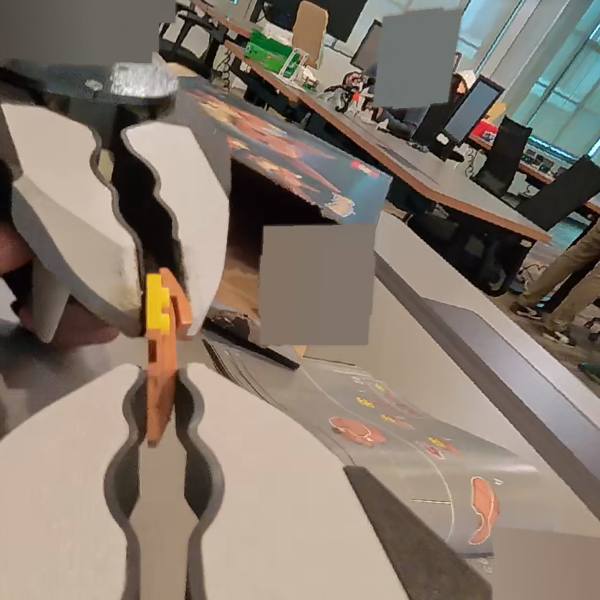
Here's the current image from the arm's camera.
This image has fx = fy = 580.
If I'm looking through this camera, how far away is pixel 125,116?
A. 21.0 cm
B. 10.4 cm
A. 21.0 cm
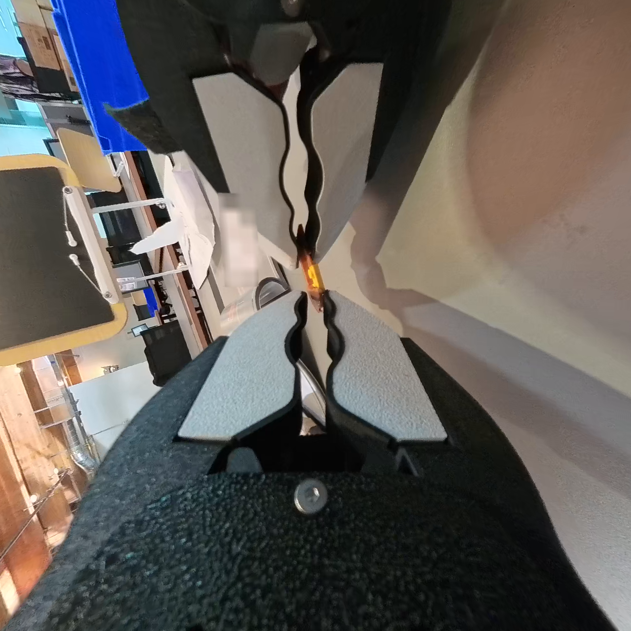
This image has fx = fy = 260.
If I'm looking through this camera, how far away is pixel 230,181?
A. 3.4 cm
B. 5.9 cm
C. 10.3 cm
C. 10.3 cm
